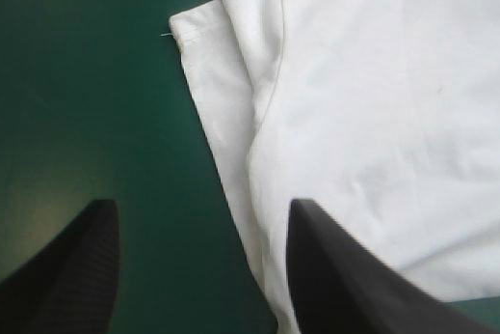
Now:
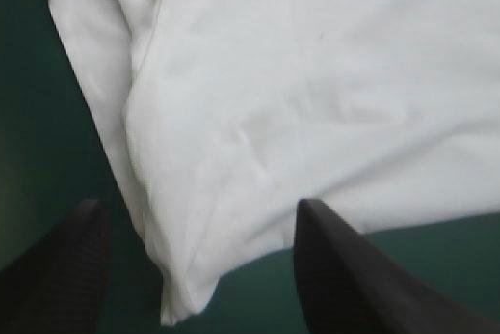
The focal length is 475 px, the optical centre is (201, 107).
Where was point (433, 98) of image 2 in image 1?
out of view
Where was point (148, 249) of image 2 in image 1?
[268, 295]
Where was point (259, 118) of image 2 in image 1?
[375, 170]
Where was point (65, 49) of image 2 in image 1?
[193, 99]
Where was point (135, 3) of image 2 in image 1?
[257, 57]
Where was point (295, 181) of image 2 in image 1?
[412, 237]
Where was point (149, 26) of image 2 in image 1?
[271, 79]
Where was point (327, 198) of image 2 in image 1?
[445, 256]
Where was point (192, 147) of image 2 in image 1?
[308, 195]
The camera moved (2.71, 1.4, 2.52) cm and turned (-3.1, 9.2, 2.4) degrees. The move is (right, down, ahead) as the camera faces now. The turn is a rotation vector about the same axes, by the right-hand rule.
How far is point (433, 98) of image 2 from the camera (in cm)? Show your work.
In image 1: out of view, so can't triangulate
Estimated depth ~ 32.4 cm
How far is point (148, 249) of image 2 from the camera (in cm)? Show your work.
In image 1: (268, 295)
Lens distortion: small
Corrected for the turn = (268, 295) rotated by (3.1, -9.2, -2.4) degrees = (198, 263)
Disparity in x = 198 - 148 = 50 px
Pixels from centre = 198 - 201 = -3 px
Depth = (focal length * move right - pixels from centre * move ahead) / disparity = (475 * 2.71 - (-3) * 2.52) / 50 = (1287.25 - (-7.56)) / 50 = 1294.81 / 50 = 25.9 cm
